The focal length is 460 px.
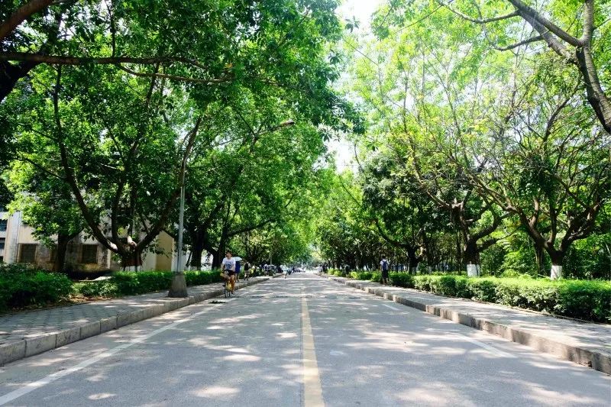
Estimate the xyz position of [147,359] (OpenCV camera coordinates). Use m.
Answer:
(-2.11, 2.08, 6.15)

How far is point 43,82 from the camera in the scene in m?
15.4

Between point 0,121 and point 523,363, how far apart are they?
14085 millimetres

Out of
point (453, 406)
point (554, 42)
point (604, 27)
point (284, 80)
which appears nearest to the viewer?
point (453, 406)

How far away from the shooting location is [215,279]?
29844 millimetres

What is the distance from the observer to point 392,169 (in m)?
23.9

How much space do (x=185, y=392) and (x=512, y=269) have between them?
32.3m

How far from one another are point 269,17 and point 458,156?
435 inches

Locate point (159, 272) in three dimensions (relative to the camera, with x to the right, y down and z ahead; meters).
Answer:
(-6.58, 3.09, 20.72)

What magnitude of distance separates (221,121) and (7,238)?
1113 inches

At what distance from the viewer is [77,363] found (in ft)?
19.5

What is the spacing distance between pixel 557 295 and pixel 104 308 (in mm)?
11157

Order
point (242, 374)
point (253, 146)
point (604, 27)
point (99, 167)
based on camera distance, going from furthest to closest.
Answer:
point (253, 146), point (99, 167), point (604, 27), point (242, 374)

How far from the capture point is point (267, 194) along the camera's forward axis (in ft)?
84.1

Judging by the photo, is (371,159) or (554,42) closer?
(554,42)

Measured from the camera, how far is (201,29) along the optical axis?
9367 mm

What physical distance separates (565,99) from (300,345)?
11.5m

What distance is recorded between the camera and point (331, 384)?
481cm

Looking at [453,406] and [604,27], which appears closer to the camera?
[453,406]

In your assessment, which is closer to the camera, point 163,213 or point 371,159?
point 163,213

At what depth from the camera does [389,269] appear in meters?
59.4

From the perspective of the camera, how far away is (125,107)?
14648mm

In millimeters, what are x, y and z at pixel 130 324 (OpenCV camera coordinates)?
(-3781, 2631, 9977)
